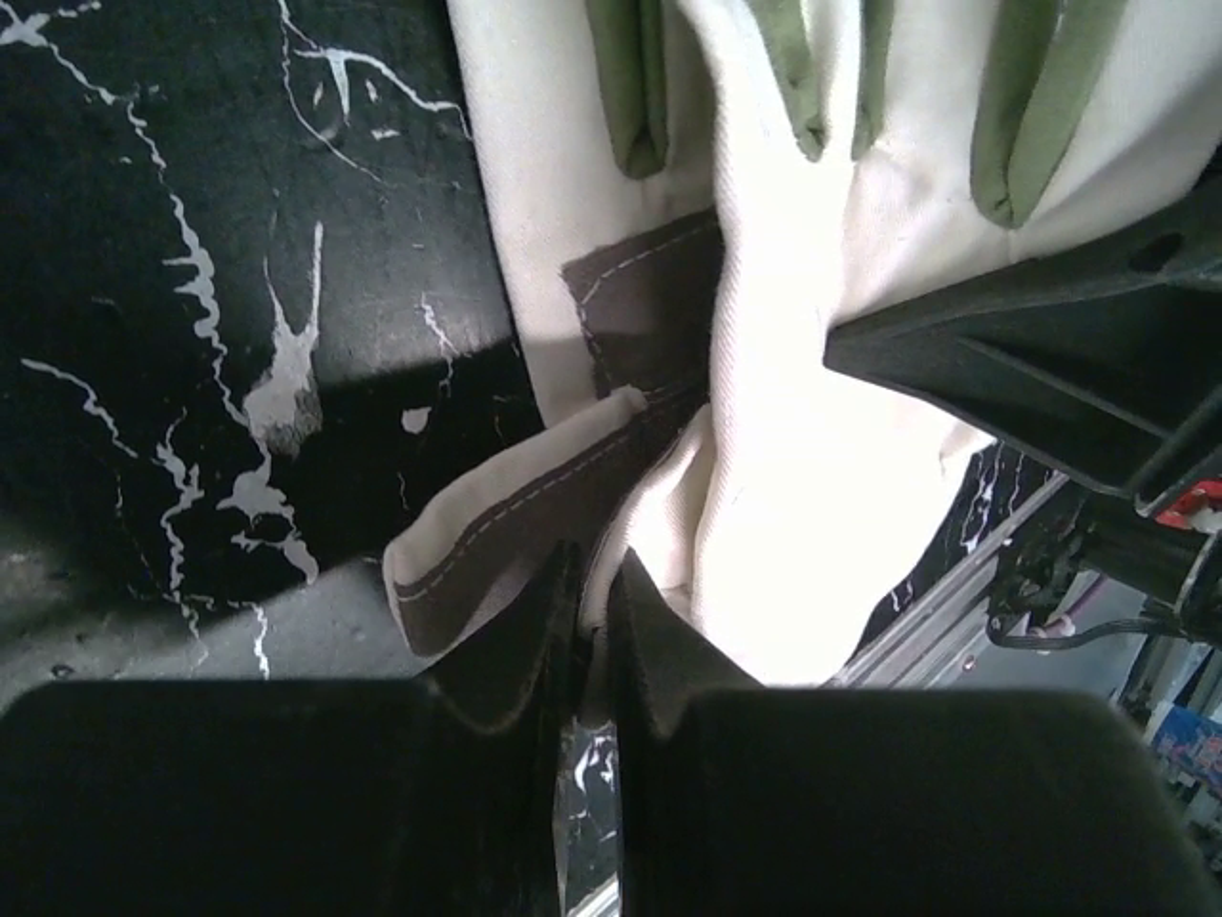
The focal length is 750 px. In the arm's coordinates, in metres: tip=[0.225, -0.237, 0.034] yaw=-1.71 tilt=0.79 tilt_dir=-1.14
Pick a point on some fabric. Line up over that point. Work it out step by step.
Fabric: at (892, 228)
Where the gripper would land: (520, 510)
Gap right in the image ≈ 0.088 m
Gap up in the image ≈ 0.055 m
Image right, in the arm's axes = (cos(yaw), sin(yaw)) = (cos(-1.71), sin(-1.71)) = (-0.139, -0.990)
Image up, in the arm's axes = (-sin(yaw), cos(yaw)) = (0.990, -0.139)
Move = gap right × image right + gap up × image up = 0.088 × (-0.139, -0.990) + 0.055 × (0.990, -0.139) = (0.042, -0.095) m
Target = tip + move = (0.225, -0.237) + (0.042, -0.095) = (0.267, -0.332) m
Distance to move = √(0.042² + (-0.095)²) = 0.104 m
Lined up before the move (within 0.02 m)? 0.104 ≥ 0.02, so no
